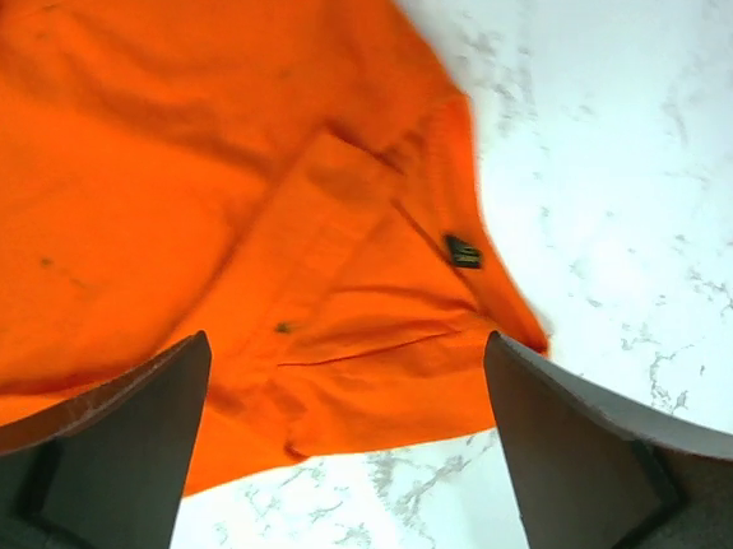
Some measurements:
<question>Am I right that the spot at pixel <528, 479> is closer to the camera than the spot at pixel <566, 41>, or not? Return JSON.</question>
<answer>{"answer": true}</answer>
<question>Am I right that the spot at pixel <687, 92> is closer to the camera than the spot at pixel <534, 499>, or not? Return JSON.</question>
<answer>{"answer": false}</answer>
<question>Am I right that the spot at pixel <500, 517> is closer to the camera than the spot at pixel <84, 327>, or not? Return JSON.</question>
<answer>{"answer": false}</answer>
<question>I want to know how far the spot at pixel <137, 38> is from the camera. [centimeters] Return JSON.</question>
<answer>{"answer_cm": 21.5}</answer>
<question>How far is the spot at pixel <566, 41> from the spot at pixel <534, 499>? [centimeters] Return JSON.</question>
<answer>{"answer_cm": 19.3}</answer>
